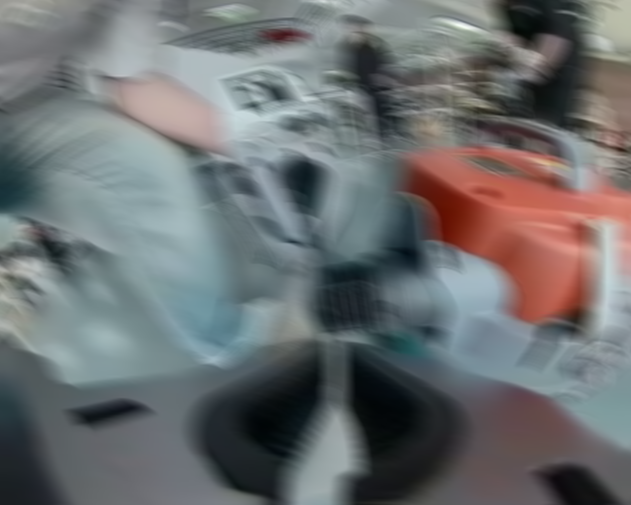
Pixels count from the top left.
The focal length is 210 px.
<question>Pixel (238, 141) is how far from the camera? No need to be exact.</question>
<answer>7 inches</answer>
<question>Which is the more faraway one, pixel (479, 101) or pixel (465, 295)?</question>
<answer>Pixel (479, 101)</answer>
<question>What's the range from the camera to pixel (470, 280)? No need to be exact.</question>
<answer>5 inches</answer>
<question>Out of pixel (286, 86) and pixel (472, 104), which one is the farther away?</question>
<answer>Pixel (472, 104)</answer>
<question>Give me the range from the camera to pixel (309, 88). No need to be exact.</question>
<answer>92 inches</answer>
